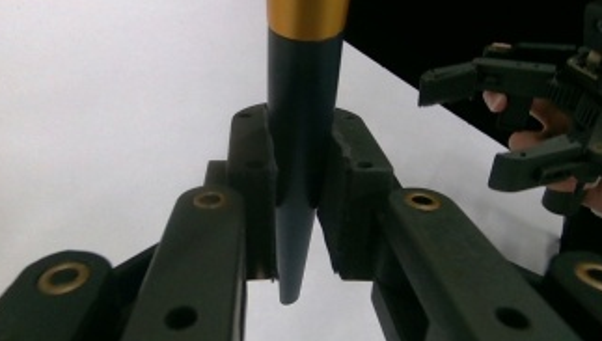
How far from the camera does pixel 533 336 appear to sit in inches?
2.06

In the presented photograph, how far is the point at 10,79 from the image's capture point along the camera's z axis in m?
0.260

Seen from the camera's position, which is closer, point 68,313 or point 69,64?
point 68,313

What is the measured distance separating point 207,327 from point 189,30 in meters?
0.395

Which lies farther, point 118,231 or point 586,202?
point 586,202

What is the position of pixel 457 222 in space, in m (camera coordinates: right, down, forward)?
(0.028, 0.009, 0.075)

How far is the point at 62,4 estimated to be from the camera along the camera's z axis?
345 mm

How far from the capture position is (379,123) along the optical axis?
0.411 meters

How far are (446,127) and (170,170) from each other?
31.9 centimetres

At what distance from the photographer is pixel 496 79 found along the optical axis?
283 millimetres

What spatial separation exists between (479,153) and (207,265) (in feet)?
1.441

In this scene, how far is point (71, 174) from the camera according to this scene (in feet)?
0.748

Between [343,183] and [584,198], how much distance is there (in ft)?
0.911

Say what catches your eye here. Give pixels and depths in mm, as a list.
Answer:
- handle (302, 114): 92 mm

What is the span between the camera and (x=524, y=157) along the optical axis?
206 millimetres

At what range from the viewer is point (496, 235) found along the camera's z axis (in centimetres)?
35.5

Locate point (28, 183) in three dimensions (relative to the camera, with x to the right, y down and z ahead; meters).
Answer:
(-0.151, 0.007, 0.212)

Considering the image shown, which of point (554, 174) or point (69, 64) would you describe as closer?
point (554, 174)
